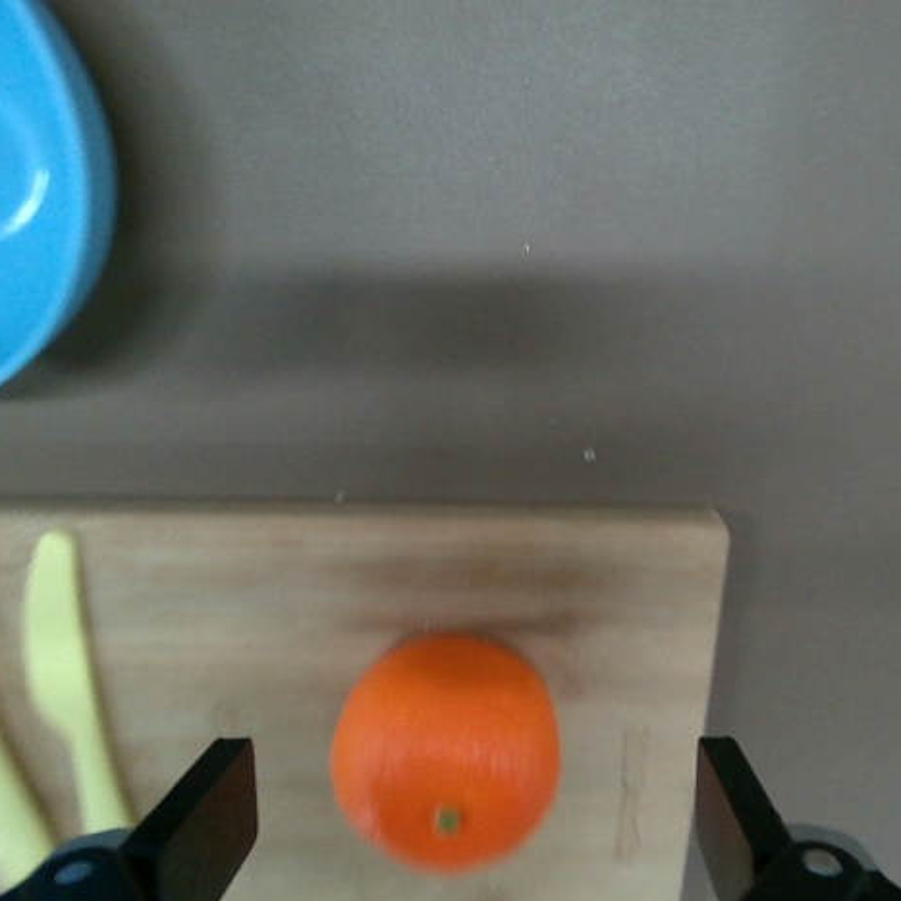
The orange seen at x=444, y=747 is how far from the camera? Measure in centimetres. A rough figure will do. About 22 centimetres
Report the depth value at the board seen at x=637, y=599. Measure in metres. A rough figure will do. About 0.26 metres
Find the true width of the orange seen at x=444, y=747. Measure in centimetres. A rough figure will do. About 7 centimetres
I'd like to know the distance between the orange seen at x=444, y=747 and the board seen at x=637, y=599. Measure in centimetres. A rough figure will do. About 8 centimetres
